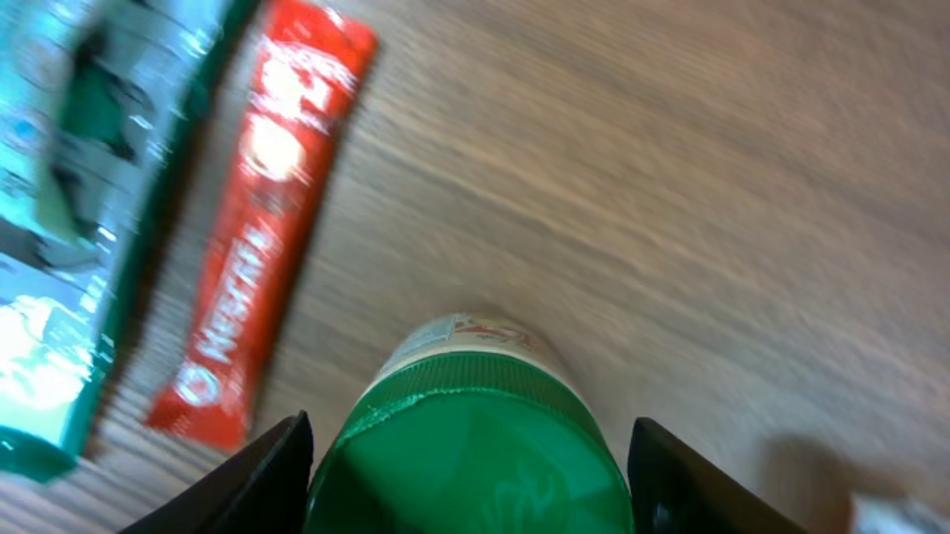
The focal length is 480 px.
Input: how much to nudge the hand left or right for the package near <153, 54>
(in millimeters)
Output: 102 to the left
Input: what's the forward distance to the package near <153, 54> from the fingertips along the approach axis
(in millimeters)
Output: 95
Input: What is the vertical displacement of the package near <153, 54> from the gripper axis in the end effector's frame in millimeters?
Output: 70 up
